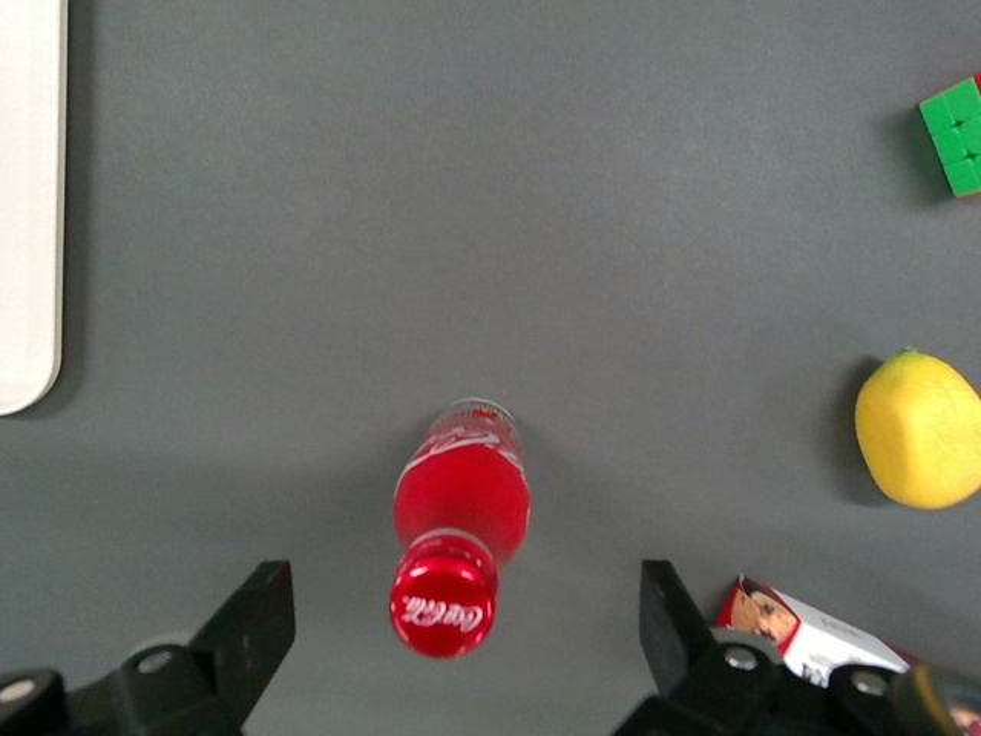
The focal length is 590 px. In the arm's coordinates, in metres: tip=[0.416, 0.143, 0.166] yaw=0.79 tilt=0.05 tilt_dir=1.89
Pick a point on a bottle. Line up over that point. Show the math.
Bottle: pixel (460, 508)
Spot straight below the gripper: (461, 563)
Gap right in the picture ~ -0.001 m
Gap up in the picture ~ 0.004 m
Picture right, in the arm's axes = (cos(yaw), sin(yaw)) = (cos(0.79), sin(0.79)) = (0.704, 0.710)
Picture up, in the arm's axes = (-sin(yaw), cos(yaw)) = (-0.710, 0.704)
Move = gap right * picture right + gap up * picture up = -0.001 * (0.704, 0.710) + 0.004 * (-0.710, 0.704) = (-0.004, 0.002) m
New position = tip + move = (0.416, 0.143) + (-0.004, 0.002) = (0.412, 0.145) m
Length of the move = sqrt((-0.004)**2 + 0.002**2) = 0.004 m
Lined up already (within 0.02 m)? 0.004 < 0.02, so yes
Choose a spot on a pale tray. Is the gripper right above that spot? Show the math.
Pale tray: pixel (28, 198)
Spot straight below the gripper: (461, 563)
Gap right in the picture ~ -0.231 m
Gap up in the picture ~ 0.133 m
Picture right, in the arm's axes = (cos(yaw), sin(yaw)) = (cos(0.79), sin(0.79)) = (0.704, 0.710)
Picture up, in the arm's axes = (-sin(yaw), cos(yaw)) = (-0.710, 0.704)
Move = gap right * picture right + gap up * picture up = -0.231 * (0.704, 0.710) + 0.133 * (-0.710, 0.704) = (-0.257, -0.070) m
New position = tip + move = (0.416, 0.143) + (-0.257, -0.070) = (0.159, 0.073) m
Length of the move = sqrt((-0.257)**2 + (-0.070)**2) = 0.266 m
Lined up (within 0.02 m)? 0.266 >= 0.02, so no
